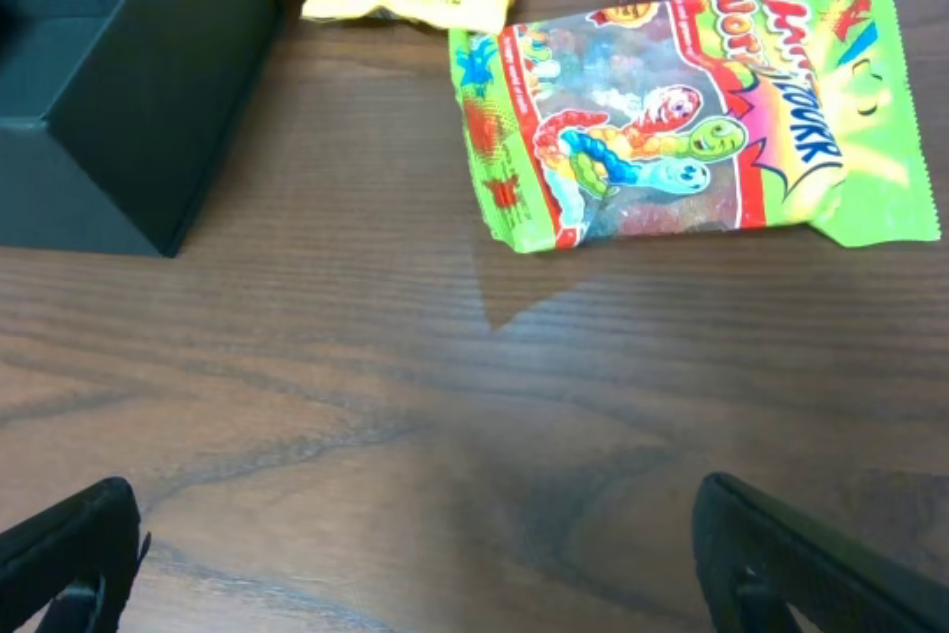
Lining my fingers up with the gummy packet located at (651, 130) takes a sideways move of 0.091 m to the right.
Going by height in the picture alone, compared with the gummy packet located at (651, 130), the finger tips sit lower.
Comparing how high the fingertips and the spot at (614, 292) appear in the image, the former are lower.
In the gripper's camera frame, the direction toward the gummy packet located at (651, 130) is up.
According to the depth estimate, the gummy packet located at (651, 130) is 0.213 m from the camera.
